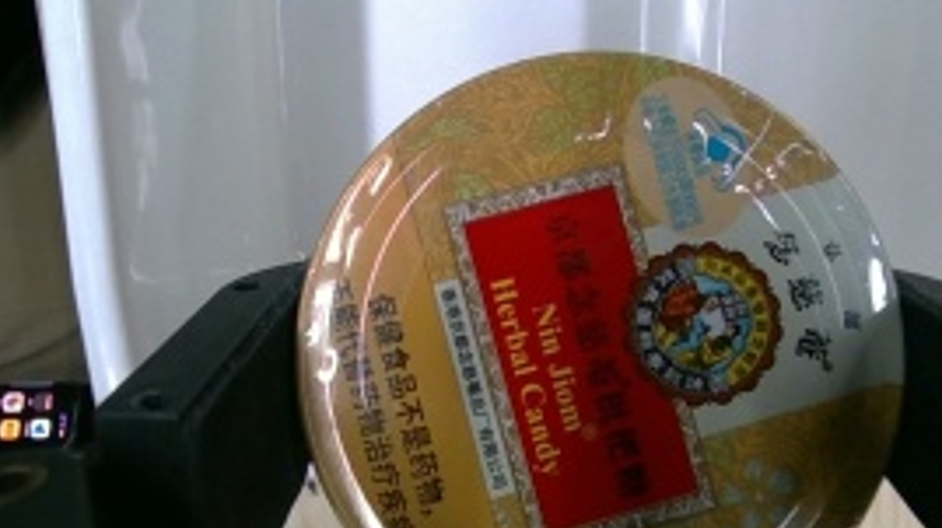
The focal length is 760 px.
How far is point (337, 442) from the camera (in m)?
0.081
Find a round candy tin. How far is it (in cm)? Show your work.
Pixel: (600, 375)
Edges: (302, 358), (901, 358)
Size in pixels = 901 - 302 = 599 px
Physical size ≈ 6.7 cm
Distance = focal length · physical size / size in pixels = 760 · 6.7 / 599 = 8.5 cm
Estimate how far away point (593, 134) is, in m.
0.084
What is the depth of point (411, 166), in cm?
8.3
